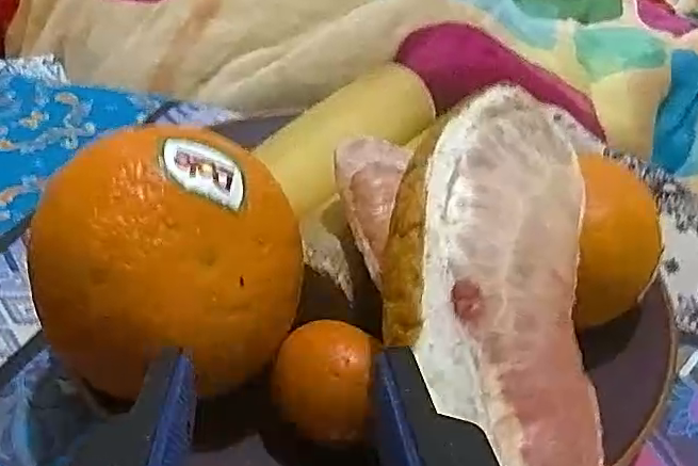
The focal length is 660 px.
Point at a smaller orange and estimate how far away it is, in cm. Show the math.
Location: (328, 380)
Opposite edges: (315, 443), (330, 320)
Span in the image = √((330 − 315)² + (443 − 320)²) = 124 px
Real span ≈ 3.0 cm
Depth = focal length × real span / span in the image = 660 × 3.0 / 124 = 16.0 cm
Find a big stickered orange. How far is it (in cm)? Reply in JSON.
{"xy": [166, 261], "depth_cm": 13.3}
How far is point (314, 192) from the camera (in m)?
0.205
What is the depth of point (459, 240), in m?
0.136
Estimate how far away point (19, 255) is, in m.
0.231
